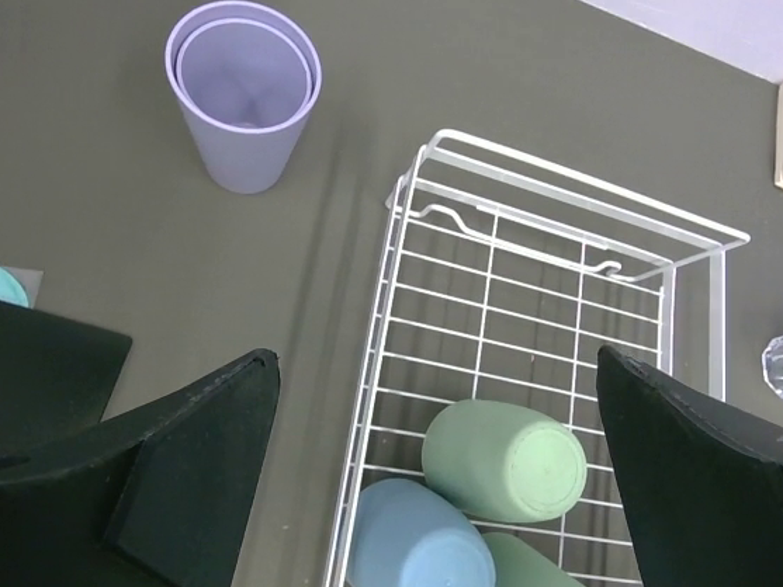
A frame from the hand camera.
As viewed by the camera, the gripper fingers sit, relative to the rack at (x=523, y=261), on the left.
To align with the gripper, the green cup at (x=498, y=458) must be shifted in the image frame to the left.
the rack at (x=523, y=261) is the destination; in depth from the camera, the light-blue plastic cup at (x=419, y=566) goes farther
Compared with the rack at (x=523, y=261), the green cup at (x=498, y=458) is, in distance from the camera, closer.
